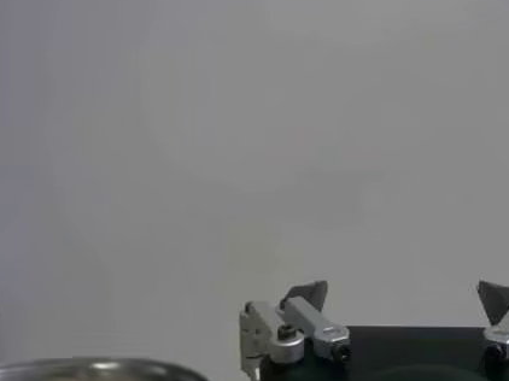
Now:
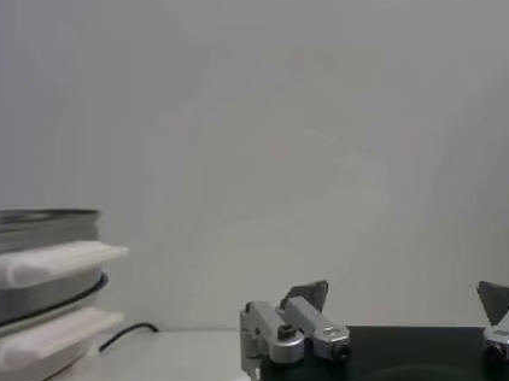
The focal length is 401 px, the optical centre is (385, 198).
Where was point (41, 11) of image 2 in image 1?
[231, 136]
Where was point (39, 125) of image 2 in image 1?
[205, 244]
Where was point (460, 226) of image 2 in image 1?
out of view
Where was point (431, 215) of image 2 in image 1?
out of view
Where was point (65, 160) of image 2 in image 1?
[219, 283]
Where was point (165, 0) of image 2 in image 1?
[339, 127]
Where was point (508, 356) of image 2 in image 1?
on the gripper
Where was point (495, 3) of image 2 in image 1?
out of view
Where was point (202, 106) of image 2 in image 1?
[358, 243]
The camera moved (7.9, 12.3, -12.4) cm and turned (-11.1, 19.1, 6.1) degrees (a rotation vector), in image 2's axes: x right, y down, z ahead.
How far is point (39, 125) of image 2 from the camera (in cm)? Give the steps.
Match in image 1: (205, 244)
Lens distortion: small
Corrected for the turn = (205, 244) rotated by (11.1, -19.1, -6.1) degrees = (14, 199)
Disparity in y = 199 - 125 = 74 px
Pixels from centre = 199 - 198 = 1 px
Depth = (focal length × move down - pixels from centre × move ahead) / disparity = (401 × 12.3 - 1 × (-12.4)) / 74 = (4932.3 - (-12.4)) / 74 = 4944.7 / 74 = 66.8 cm
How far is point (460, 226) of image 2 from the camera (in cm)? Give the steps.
Match in image 1: out of view, so can't triangulate
Depth by eye ≈ 67.5 cm
